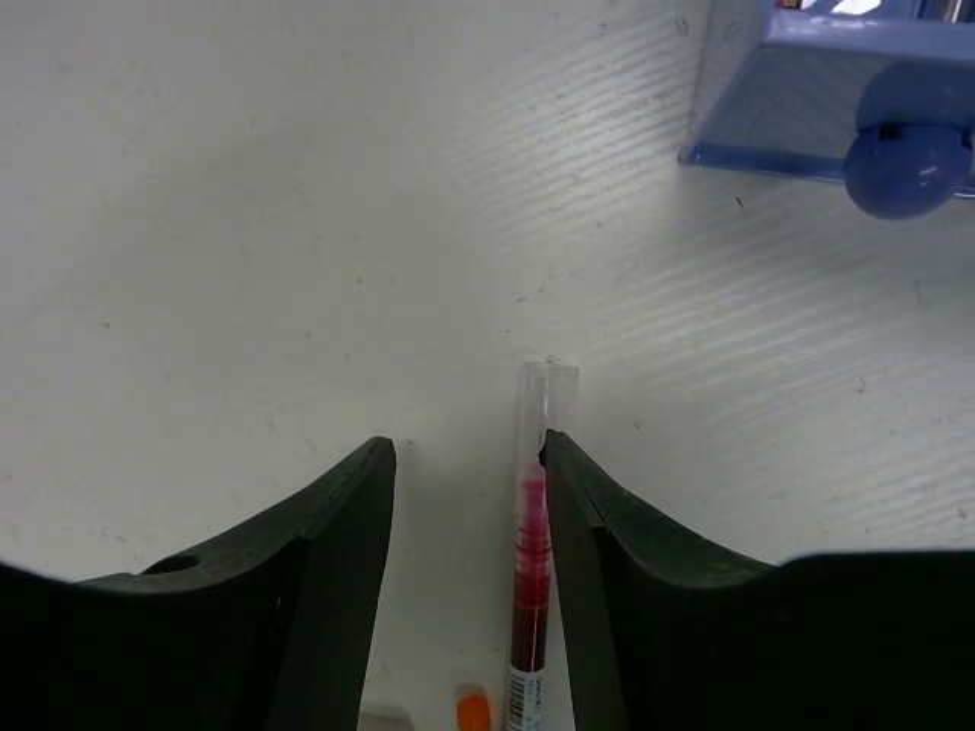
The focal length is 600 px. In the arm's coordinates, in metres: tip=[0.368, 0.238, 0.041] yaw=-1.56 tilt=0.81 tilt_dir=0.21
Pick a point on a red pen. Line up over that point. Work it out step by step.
Red pen: at (550, 387)
Going straight down, the gripper lands at: (481, 437)
Gap right in the picture ≈ 0.018 m
Gap up in the picture ≈ 0.014 m
Picture right, in the arm's axes = (cos(yaw), sin(yaw)) = (cos(-1.56), sin(-1.56)) = (0.011, -1.000)
Picture up, in the arm's axes = (-sin(yaw), cos(yaw)) = (1.000, 0.011)
Move = gap right × picture right + gap up × picture up = 0.018 × (0.011, -1.000) + 0.014 × (1.000, 0.011) = (0.014, -0.018) m
Target = tip + move = (0.368, 0.238) + (0.014, -0.018) = (0.382, 0.220) m
Length of the move = √(0.014² + (-0.018)²) = 0.023 m
Already lined up (within 0.02 m)? 0.023 ≥ 0.02, so no
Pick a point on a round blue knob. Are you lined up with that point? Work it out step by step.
Round blue knob: at (905, 171)
Going straight down, the gripper lands at: (481, 437)
Gap right in the picture ≈ 0.084 m
Gap up in the picture ≈ 0.056 m
Picture right, in the arm's axes = (cos(yaw), sin(yaw)) = (cos(-1.56), sin(-1.56)) = (0.011, -1.000)
Picture up, in the arm's axes = (-sin(yaw), cos(yaw)) = (1.000, 0.011)
Move = gap right × picture right + gap up × picture up = 0.084 × (0.011, -1.000) + 0.056 × (1.000, 0.011) = (0.057, -0.083) m
Target = tip + move = (0.368, 0.238) + (0.057, -0.083) = (0.425, 0.155) m
Length of the move = √(0.057² + (-0.083)²) = 0.101 m
Lined up (within 0.02 m)? 0.101 ≥ 0.02, so no
